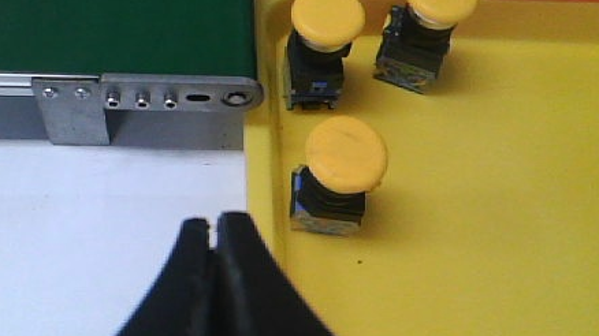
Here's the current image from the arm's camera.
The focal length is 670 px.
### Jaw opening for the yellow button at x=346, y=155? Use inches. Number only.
1.4

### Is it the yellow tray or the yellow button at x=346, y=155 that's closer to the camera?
yellow button

